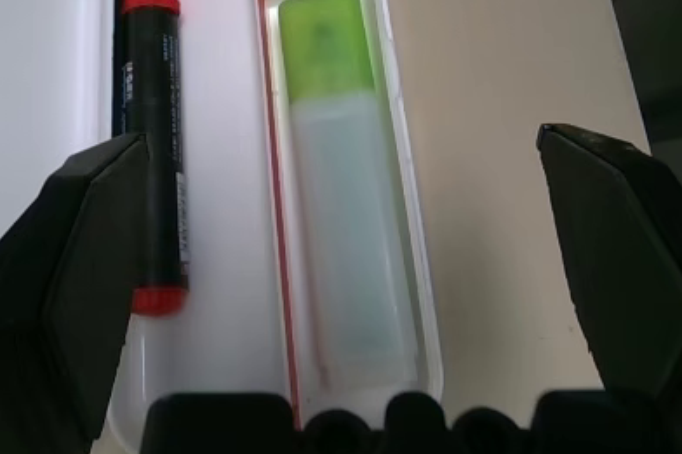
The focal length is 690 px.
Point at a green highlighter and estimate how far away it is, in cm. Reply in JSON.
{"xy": [352, 211], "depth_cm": 19.8}
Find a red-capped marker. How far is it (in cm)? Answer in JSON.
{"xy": [150, 7], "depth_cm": 21.8}
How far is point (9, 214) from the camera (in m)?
0.18
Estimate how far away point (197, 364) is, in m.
0.19
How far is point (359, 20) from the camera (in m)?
0.22
